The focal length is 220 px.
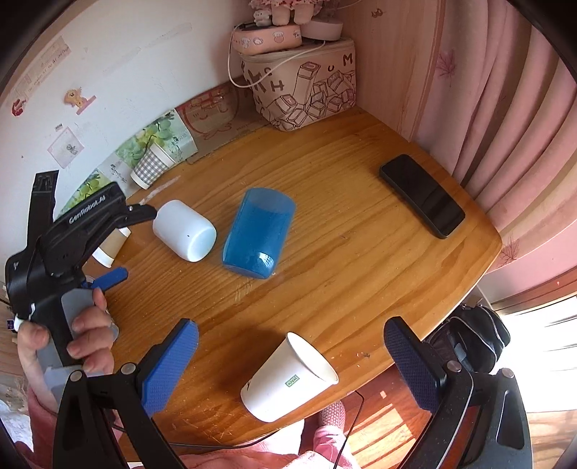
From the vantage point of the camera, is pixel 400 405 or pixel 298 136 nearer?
pixel 298 136

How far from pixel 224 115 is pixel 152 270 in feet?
1.17

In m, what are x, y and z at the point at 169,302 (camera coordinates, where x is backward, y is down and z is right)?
(-0.288, 0.070, -0.180)

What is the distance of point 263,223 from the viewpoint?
0.25 meters

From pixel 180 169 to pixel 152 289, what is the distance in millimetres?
246

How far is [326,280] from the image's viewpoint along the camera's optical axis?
0.27m

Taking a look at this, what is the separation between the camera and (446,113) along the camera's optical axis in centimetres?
23.4

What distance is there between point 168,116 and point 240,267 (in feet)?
1.17

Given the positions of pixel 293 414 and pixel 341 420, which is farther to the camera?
pixel 341 420

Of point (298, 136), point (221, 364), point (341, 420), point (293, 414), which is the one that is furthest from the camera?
point (341, 420)

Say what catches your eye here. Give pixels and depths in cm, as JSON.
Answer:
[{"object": "white paper cup", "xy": [285, 378], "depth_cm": 17.7}, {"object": "black phone", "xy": [422, 195], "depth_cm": 28.3}]

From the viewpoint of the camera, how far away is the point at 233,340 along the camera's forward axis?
25.8 centimetres

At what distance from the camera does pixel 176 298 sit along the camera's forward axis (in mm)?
288

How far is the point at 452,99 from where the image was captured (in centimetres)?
20.7

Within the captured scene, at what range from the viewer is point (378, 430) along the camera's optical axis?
0.71m

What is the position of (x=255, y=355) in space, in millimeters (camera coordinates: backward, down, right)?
(-248, 122, -44)

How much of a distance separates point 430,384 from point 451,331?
0.56 metres

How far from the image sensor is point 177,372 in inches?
3.27
